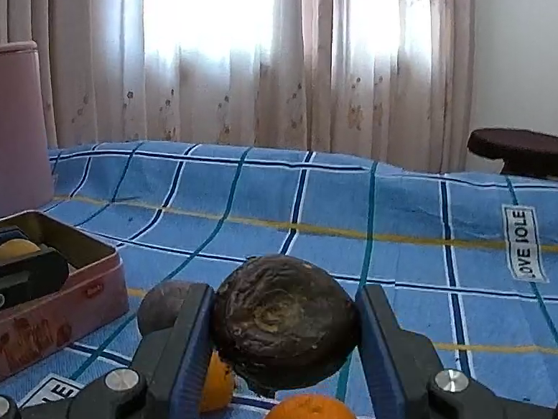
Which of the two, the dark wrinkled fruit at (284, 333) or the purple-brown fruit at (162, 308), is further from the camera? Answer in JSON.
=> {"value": "purple-brown fruit"}
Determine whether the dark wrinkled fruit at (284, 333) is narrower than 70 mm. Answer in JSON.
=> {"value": true}
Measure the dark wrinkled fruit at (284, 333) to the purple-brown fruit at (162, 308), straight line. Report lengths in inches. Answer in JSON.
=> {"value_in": 6.4}
